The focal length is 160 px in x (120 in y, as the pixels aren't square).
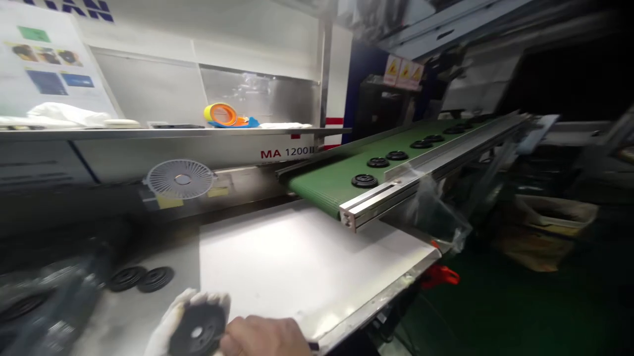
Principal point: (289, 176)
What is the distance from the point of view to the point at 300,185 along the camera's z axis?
1.604ft

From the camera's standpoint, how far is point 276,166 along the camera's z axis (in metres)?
0.816

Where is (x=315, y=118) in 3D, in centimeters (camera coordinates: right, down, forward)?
(11.5, -33.9, 68.9)

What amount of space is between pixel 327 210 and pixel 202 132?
0.517 m

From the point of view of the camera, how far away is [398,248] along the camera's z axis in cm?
41.9

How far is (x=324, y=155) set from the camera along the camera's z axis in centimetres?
68.4

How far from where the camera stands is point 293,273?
359 millimetres

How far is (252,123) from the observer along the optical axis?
0.519 meters

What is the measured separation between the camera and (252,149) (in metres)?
0.705

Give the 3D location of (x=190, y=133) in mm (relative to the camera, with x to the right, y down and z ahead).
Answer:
(-338, -192, 526)

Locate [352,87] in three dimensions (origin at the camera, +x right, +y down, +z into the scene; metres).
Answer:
(0.332, -0.619, 0.824)

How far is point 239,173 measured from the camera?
2.047 feet

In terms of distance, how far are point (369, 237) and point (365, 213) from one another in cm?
21.1

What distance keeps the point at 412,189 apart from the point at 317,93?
592mm

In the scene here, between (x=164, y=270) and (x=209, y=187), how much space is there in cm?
27.5

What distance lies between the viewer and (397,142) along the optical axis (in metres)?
0.689

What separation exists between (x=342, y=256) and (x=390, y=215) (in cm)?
30.4
